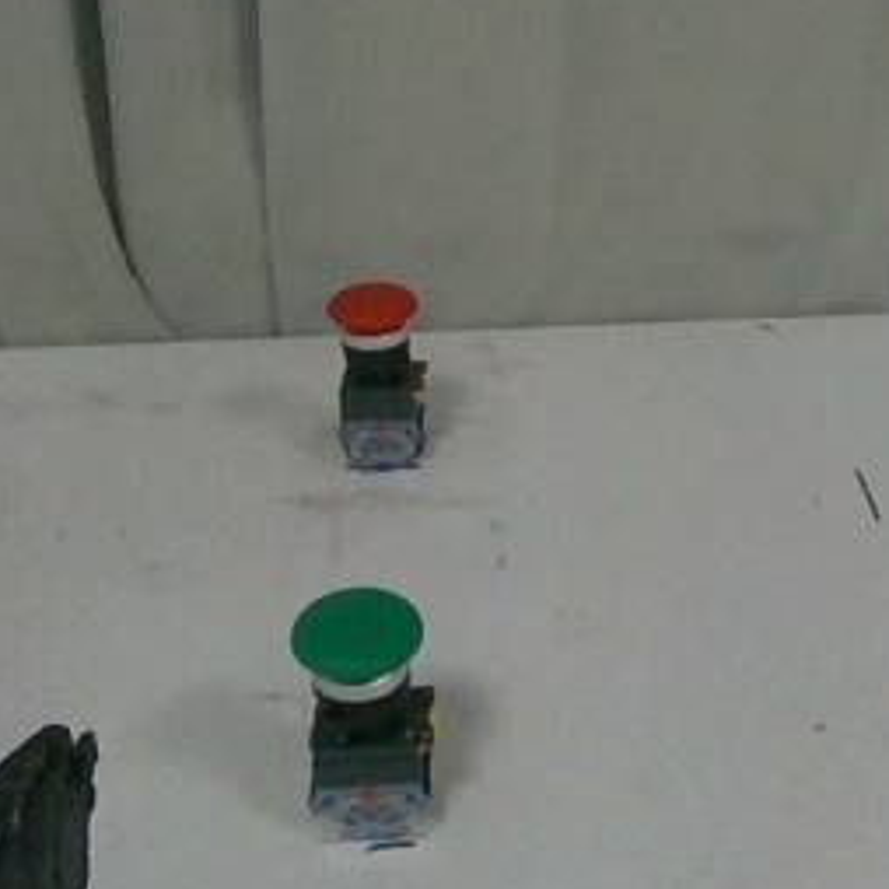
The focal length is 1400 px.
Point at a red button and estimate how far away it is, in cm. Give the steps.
Position in the image: (376, 306)
Endpoints: (327, 309), (418, 309)
Span in the image = 418 - 327 = 91 px
Real span: about 3.8 cm
Depth = focal length * real span / span in the image = 1400 * 3.8 / 91 = 58.5 cm
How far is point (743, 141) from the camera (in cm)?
65.6
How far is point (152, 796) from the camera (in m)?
0.451
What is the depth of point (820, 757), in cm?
45.7
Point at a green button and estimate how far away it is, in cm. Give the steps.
Position in the image: (355, 638)
Endpoints: (292, 637), (421, 637)
Span in the image = 421 - 292 = 129 px
Real span: about 3.8 cm
Depth = focal length * real span / span in the image = 1400 * 3.8 / 129 = 41.2 cm
